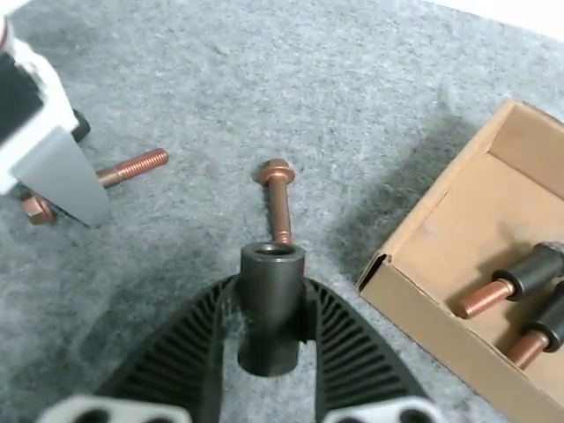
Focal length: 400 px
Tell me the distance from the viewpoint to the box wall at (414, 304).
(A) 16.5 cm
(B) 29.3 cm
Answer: A
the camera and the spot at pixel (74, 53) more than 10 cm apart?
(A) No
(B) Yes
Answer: B
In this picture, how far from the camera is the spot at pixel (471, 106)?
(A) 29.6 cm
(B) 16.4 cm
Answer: A
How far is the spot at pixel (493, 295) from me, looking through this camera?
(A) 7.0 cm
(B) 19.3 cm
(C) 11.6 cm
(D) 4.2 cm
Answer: B
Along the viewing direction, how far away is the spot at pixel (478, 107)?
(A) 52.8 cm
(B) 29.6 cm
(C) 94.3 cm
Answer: B
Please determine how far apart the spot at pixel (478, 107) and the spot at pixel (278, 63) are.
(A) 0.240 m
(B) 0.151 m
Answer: B
